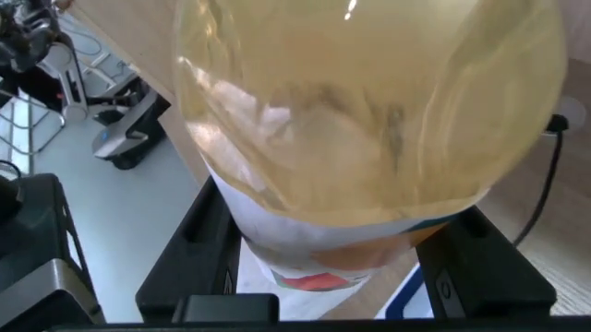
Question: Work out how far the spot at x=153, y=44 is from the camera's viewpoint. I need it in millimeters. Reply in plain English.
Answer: Around 616 mm.

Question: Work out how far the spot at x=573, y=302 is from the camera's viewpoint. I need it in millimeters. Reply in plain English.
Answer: Around 251 mm.

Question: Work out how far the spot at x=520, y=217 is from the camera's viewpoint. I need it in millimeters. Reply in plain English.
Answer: Around 298 mm.

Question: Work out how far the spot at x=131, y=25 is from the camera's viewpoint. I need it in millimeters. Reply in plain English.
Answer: Around 577 mm.

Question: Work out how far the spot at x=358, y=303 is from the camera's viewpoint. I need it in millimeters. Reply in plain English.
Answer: Around 320 mm.

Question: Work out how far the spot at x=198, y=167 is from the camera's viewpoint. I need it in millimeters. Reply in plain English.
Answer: Around 521 mm.

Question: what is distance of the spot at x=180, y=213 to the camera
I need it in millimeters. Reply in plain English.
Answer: The camera is 1454 mm from the spot at x=180, y=213.

